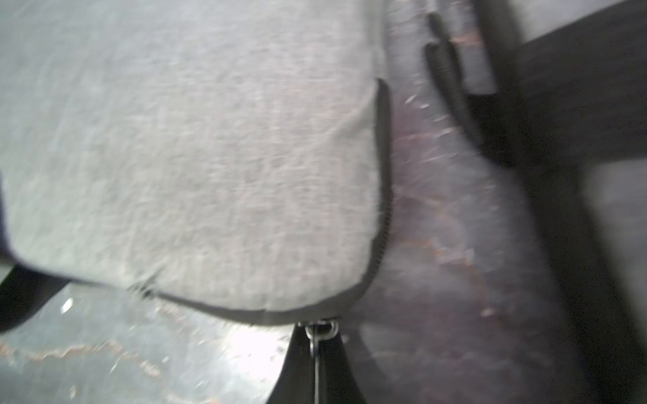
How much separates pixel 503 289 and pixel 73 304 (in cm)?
22.9

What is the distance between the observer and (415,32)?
12.0cm

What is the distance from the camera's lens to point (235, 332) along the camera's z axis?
108mm

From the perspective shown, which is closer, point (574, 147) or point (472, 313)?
point (574, 147)

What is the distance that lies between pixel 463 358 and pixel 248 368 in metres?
0.09

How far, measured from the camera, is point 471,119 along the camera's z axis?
0.310ft

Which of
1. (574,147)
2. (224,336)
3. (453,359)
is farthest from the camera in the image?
(224,336)

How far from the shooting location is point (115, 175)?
0.315 feet

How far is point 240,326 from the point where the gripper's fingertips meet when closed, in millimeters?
41

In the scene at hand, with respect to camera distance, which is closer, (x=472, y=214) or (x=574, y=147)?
(x=574, y=147)

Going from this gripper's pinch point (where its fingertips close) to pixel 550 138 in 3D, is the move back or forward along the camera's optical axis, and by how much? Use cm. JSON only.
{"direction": "back", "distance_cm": 2.9}

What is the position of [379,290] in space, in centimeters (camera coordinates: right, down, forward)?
(2.6, 3.7, 9.7)

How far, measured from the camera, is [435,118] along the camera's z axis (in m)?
0.11

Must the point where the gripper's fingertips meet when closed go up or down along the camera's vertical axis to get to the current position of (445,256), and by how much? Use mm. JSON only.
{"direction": "up", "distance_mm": 28}

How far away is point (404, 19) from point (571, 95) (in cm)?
9.0

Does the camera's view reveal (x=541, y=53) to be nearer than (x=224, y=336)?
Yes

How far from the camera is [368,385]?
90mm

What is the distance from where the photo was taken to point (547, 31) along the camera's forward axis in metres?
0.08

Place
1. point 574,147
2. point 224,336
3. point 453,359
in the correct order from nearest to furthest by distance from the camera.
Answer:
point 574,147 < point 453,359 < point 224,336

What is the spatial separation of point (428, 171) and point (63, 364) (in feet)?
0.73

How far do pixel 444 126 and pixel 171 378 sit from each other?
0.576ft

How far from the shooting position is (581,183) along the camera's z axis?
0.202 feet

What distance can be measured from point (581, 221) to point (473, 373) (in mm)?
60

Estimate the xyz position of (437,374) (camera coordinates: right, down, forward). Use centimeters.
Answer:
(4.5, 6.2, 8.5)

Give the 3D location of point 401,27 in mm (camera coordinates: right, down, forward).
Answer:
(45, -86, 122)

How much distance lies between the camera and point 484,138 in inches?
3.67

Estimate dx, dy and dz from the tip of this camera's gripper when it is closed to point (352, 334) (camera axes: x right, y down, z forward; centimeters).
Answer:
(1.4, 0.3, 0.1)
